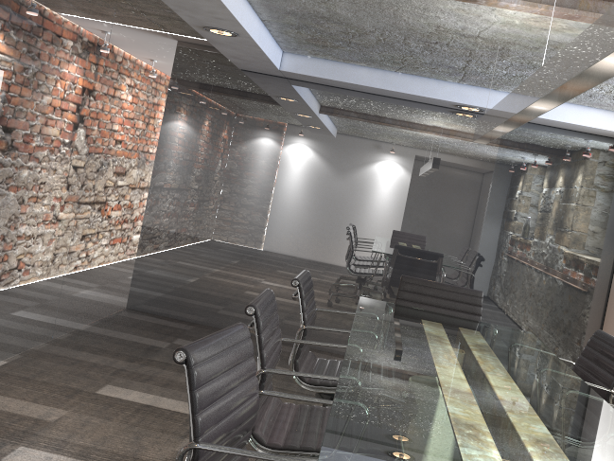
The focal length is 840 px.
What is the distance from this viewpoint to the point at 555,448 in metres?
2.17

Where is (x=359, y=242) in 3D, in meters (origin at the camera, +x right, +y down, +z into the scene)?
(0.40, 0.09, 6.46)

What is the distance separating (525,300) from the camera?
6330 mm

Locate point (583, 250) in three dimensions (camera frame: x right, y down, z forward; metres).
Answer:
(2.06, 0.15, 6.28)

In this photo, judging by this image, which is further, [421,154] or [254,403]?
[421,154]

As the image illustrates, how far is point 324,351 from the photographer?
6.49 m

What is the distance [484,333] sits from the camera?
4012 mm

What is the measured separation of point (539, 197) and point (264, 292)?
3.81 m

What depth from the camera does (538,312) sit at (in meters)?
6.32

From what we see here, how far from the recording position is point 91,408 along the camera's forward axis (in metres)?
4.02

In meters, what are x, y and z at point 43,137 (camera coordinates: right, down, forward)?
(-1.40, -0.49, 4.41)

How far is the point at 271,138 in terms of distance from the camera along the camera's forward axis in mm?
6490

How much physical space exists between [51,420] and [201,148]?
125 inches

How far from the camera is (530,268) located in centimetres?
632

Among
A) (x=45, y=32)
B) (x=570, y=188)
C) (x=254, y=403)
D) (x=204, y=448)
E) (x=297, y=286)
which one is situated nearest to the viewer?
(x=204, y=448)

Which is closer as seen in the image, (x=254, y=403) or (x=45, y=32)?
(x=254, y=403)

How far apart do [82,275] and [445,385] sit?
3.41m

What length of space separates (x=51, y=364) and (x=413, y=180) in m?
3.05

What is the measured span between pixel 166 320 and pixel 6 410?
2744 mm

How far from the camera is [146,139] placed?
246 inches

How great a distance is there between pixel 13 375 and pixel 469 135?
12.2ft

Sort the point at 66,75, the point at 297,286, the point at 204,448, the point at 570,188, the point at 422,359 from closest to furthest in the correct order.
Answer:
the point at 204,448 → the point at 422,359 → the point at 297,286 → the point at 66,75 → the point at 570,188

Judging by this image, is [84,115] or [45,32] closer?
[45,32]
